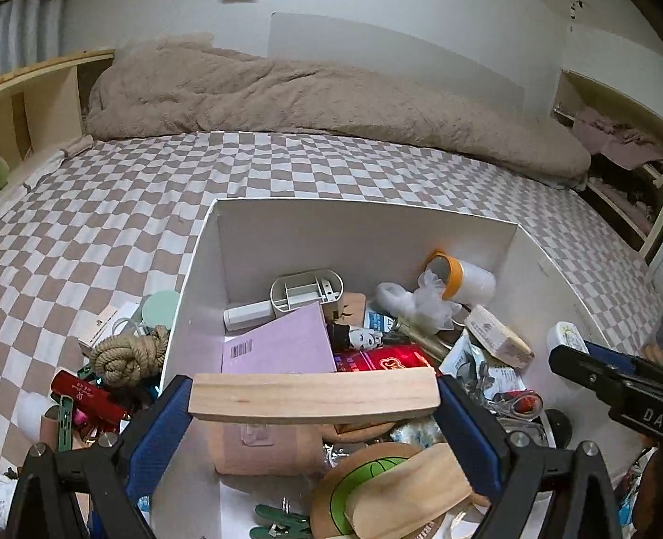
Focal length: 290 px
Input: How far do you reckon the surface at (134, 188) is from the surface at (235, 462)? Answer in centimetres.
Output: 48.3
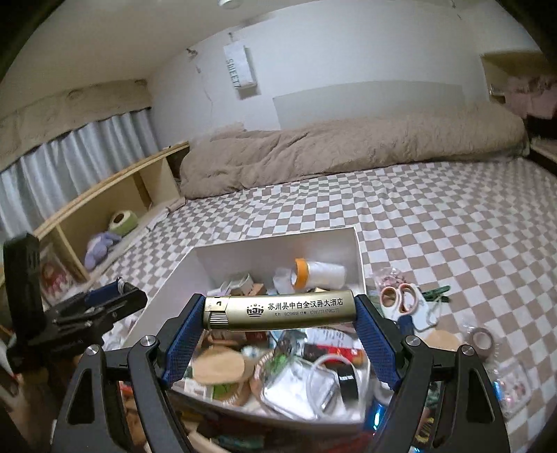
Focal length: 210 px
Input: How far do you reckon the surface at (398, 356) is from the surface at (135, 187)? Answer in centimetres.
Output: 138.0
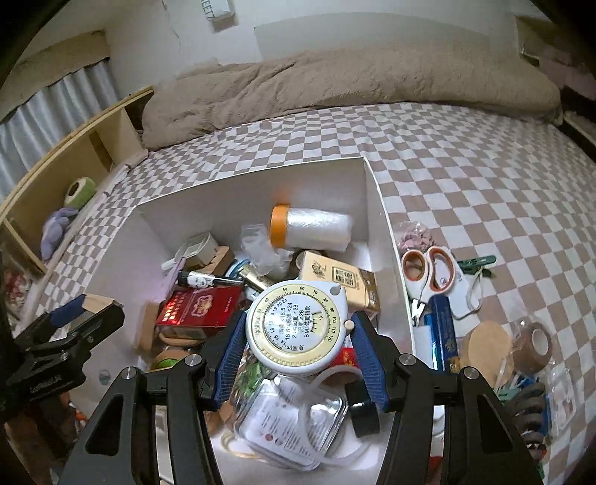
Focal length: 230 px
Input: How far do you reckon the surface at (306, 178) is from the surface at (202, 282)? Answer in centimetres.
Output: 15.8
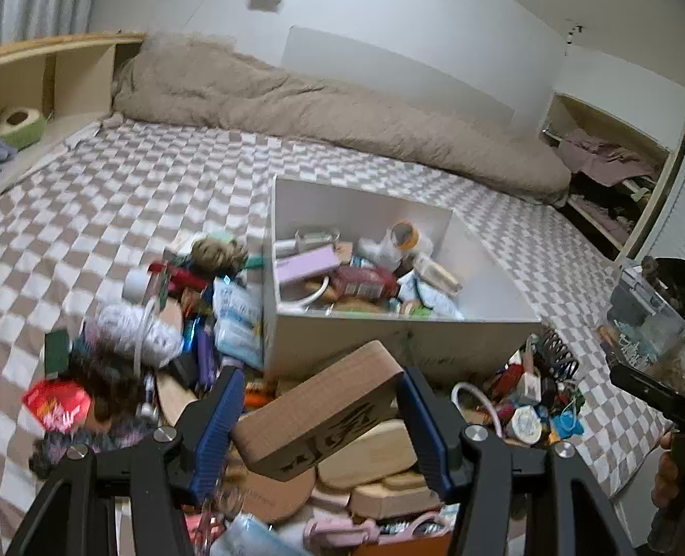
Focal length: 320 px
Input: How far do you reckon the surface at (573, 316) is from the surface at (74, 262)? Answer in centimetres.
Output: 95.7
